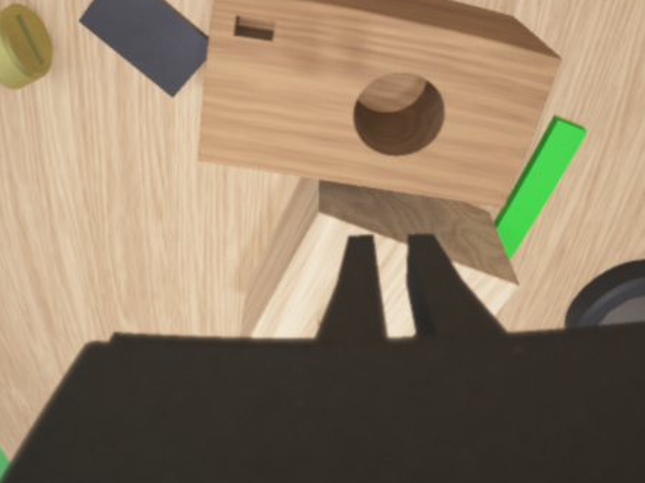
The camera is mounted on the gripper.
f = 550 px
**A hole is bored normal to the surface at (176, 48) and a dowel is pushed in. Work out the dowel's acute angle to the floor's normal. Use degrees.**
0

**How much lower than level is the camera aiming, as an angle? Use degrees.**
52

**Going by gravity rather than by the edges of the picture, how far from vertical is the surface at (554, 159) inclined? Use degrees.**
90

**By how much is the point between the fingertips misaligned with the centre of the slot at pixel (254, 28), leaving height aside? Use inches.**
2

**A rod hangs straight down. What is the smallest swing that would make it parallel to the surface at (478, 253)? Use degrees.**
0

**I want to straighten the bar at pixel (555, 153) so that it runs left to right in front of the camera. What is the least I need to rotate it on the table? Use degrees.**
73

